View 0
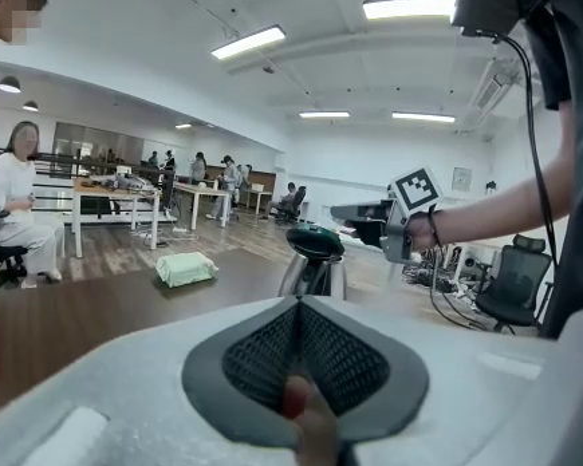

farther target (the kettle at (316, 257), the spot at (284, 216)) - the spot at (284, 216)
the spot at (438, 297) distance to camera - 7.5 feet
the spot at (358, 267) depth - 10.4 feet
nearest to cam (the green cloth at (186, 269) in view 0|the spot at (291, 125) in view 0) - the green cloth at (186, 269) in view 0
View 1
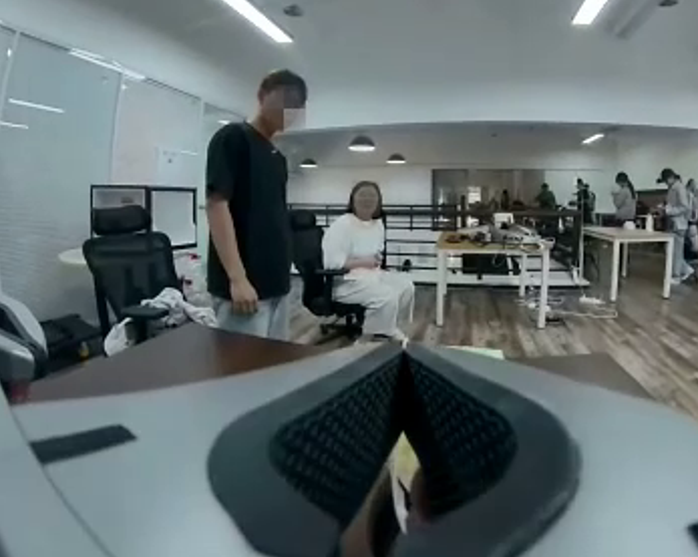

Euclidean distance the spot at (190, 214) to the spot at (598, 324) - 11.7 feet
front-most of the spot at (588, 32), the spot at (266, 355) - the spot at (266, 355)
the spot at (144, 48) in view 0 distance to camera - 6.7 feet
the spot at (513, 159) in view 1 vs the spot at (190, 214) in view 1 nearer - the spot at (190, 214) in view 1
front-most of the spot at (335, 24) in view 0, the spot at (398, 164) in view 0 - the spot at (335, 24) in view 0
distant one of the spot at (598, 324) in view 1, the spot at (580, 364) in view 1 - the spot at (598, 324) in view 1
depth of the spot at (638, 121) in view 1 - 7.9 feet
